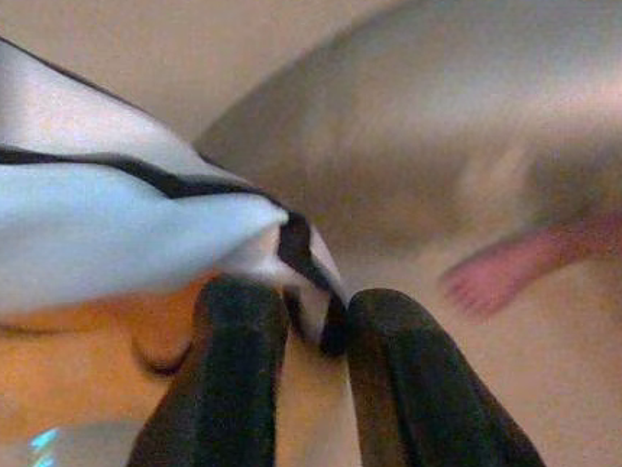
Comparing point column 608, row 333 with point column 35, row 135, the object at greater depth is point column 608, row 333.
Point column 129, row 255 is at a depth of 0.092 m.
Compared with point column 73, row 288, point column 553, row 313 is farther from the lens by 0.775 m.
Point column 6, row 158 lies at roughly 0.088 m from the camera.
